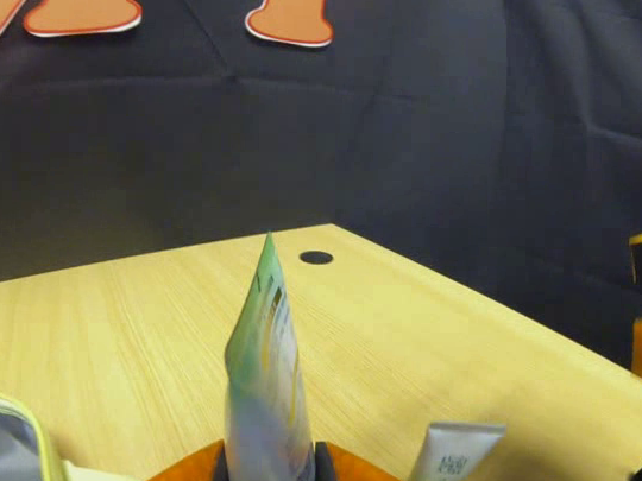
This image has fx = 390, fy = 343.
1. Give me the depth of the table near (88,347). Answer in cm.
34.4 cm
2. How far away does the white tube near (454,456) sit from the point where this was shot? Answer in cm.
13.8 cm
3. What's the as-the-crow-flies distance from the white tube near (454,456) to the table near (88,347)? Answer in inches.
14.9 in
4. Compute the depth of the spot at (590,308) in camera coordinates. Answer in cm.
68.2 cm
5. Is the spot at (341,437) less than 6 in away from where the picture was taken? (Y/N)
N
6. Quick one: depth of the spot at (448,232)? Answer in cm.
81.7 cm
